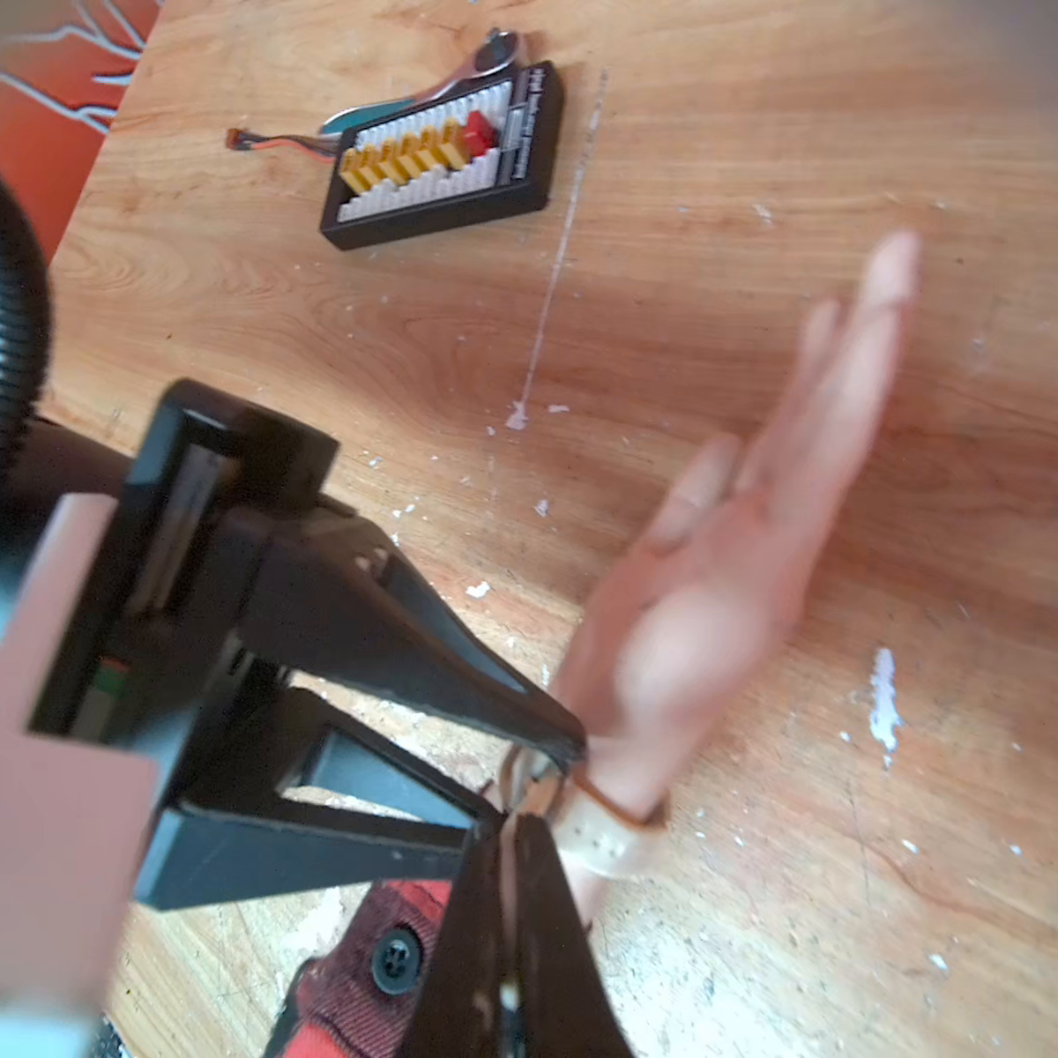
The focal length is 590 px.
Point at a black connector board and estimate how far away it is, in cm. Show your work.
Pixel: (454, 163)
Opposite edges: (429, 103), (456, 226)
Apparent size = √((456 − 429)² + (226 − 103)²) = 126 px
True size ≈ 7.3 cm
Depth = focal length × true size / apparent size = 590 × 7.3 / 126 = 34.2 cm
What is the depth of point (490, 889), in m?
0.08
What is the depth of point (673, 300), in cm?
25.5
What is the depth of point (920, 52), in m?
0.23
